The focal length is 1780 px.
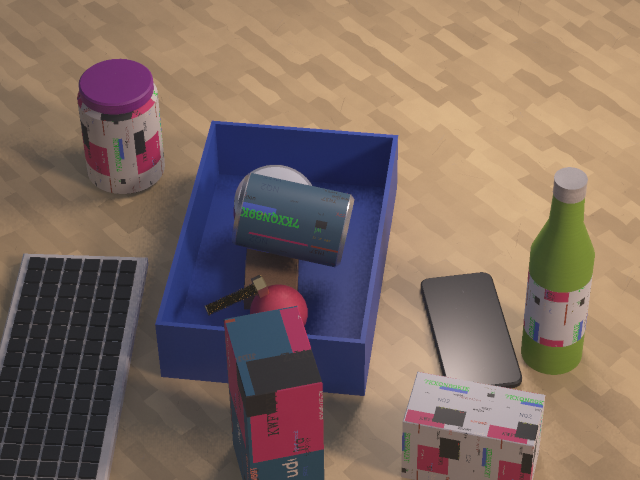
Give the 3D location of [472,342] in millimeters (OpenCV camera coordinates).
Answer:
(150, 101, 1758)

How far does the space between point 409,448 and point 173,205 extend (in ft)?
1.464

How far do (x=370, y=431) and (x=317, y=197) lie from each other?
23.5 cm

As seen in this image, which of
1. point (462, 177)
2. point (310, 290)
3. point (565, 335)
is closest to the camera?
point (565, 335)

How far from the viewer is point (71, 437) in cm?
166.7

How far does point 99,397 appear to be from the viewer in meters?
1.702

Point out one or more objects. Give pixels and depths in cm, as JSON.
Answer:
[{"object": "bolt", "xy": [236, 297], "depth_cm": 172.8}, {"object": "jar", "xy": [121, 126], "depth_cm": 185.8}]

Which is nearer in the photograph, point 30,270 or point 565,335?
point 565,335

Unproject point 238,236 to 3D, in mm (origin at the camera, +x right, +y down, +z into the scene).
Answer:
(-80, -3, 1744)

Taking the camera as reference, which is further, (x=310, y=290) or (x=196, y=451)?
(x=310, y=290)

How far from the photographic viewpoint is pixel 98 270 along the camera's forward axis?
5.998ft

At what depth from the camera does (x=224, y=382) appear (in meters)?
1.735

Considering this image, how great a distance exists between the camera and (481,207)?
1.909 m

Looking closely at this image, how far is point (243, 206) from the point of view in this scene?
1732mm

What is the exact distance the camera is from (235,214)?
1815 millimetres

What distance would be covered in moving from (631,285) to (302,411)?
1.503 ft

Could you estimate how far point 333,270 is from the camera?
1.840 meters

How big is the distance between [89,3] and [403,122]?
1.447 ft
